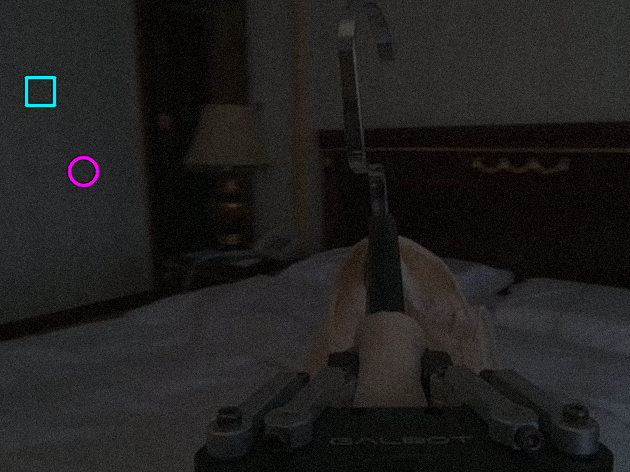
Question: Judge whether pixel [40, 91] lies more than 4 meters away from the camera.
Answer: no

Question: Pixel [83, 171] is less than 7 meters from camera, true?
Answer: yes

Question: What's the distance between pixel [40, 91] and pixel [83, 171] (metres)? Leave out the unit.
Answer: 0.53

